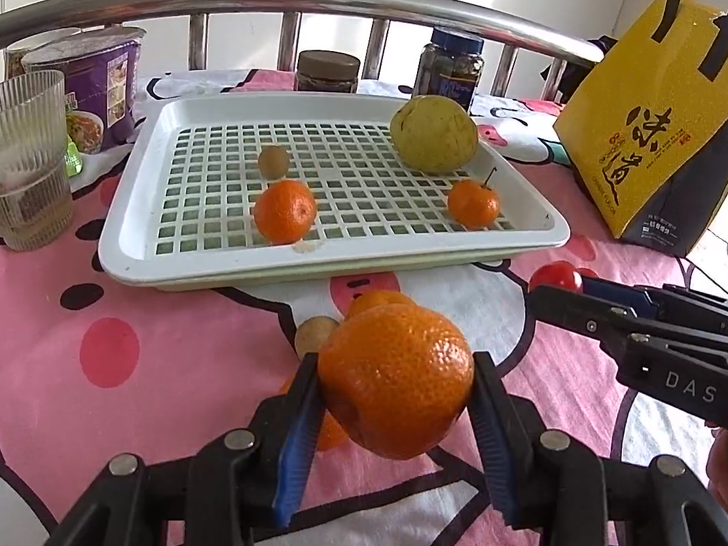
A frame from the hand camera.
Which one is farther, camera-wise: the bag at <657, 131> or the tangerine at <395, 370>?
bag

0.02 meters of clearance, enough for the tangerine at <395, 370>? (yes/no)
No

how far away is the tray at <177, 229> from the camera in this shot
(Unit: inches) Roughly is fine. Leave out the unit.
9

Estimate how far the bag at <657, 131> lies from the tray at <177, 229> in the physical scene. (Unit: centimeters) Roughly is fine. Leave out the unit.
42

